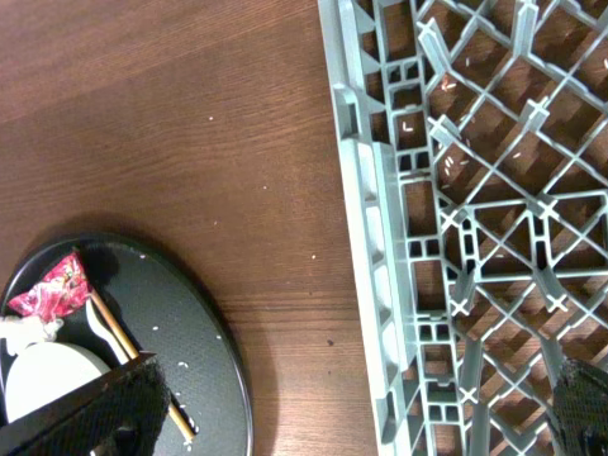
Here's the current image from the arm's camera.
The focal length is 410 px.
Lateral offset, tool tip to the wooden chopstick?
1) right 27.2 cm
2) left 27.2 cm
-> 2
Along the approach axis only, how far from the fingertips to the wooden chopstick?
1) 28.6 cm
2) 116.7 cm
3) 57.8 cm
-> 1
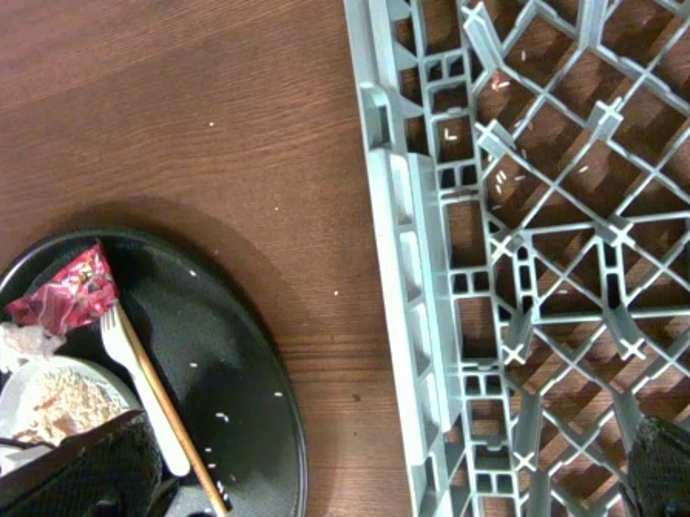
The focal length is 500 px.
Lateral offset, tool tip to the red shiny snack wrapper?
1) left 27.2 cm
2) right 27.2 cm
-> 1
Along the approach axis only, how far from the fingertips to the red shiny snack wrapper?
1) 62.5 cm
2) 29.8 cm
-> 2
